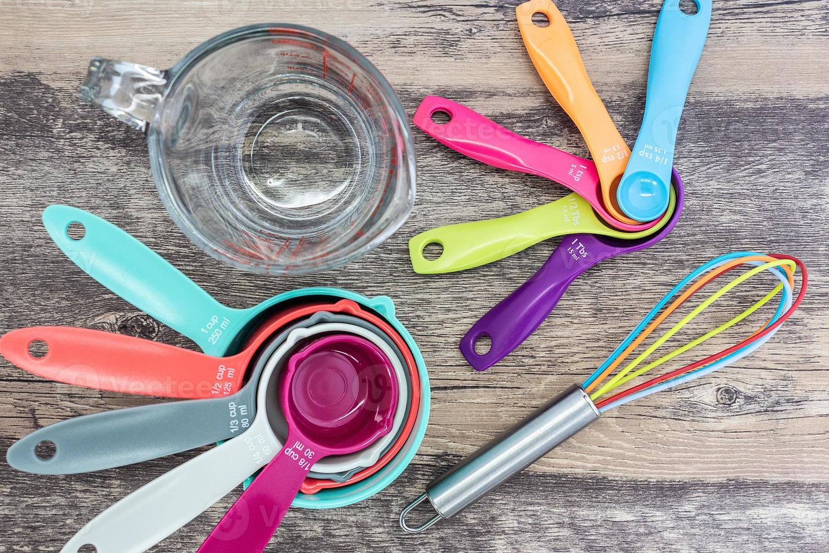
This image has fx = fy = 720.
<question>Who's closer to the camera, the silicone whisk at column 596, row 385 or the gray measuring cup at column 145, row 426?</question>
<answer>Between the silicone whisk at column 596, row 385 and the gray measuring cup at column 145, row 426, the one more in the foreground is the gray measuring cup.</answer>
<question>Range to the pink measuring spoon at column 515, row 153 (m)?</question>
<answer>The range from the camera to the pink measuring spoon at column 515, row 153 is 0.306 metres.</answer>
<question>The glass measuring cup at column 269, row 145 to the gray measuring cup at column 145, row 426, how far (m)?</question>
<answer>distance from the glass measuring cup at column 269, row 145 to the gray measuring cup at column 145, row 426 is roughly 0.124 metres</answer>
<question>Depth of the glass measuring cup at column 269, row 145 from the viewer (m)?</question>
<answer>The distance between the lens and the glass measuring cup at column 269, row 145 is 0.308 metres.</answer>
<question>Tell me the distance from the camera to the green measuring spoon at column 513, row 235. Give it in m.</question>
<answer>Judging by eye, the green measuring spoon at column 513, row 235 is 0.307 metres from the camera.</answer>
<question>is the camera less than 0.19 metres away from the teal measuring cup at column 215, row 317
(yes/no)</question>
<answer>no</answer>
